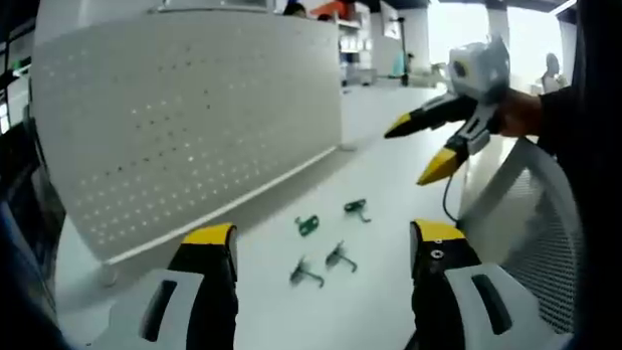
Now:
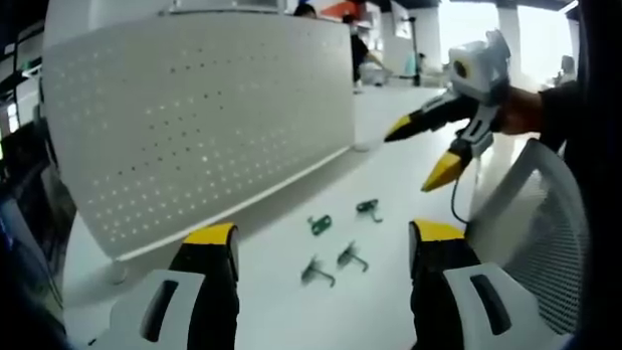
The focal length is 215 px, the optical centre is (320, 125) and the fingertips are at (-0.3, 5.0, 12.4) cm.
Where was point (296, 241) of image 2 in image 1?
[284, 242]
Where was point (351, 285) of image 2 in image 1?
[340, 285]
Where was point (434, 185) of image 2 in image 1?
[428, 180]
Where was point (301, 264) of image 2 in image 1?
[290, 265]
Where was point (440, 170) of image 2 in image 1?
[435, 166]
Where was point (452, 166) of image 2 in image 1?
[447, 162]
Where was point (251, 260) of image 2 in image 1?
[240, 262]
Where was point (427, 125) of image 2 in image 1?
[426, 123]
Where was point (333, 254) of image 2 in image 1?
[321, 255]
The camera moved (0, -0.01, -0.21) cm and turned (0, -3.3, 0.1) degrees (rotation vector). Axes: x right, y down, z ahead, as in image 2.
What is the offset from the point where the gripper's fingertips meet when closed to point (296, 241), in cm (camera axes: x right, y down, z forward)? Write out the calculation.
In image 1: (284, 242)
Lens distortion: too large to triangulate
Depth by eye ≈ 30.0 cm
Right of the camera ≈ -3.8 cm
Down from the camera ≈ 18.3 cm
From the fingertips = (right, down, depth) - fingertips = (-3.8, 18.3, 30.0) - (-0.3, 5.0, 12.4) = (-3.5, 13.3, 17.6) cm
Would the fingertips close on that exact spot? no
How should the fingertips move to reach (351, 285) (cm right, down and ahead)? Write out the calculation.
In image 1: (340, 285)
Lens distortion: too large to triangulate
Depth by eye ≈ 21.4 cm
Right of the camera ≈ 3.8 cm
Down from the camera ≈ 20.2 cm
From the fingertips = (right, down, depth) - fingertips = (3.8, 20.2, 21.4) - (-0.3, 5.0, 12.4) = (4.1, 15.2, 9.0) cm
Would the fingertips close on that exact spot? no
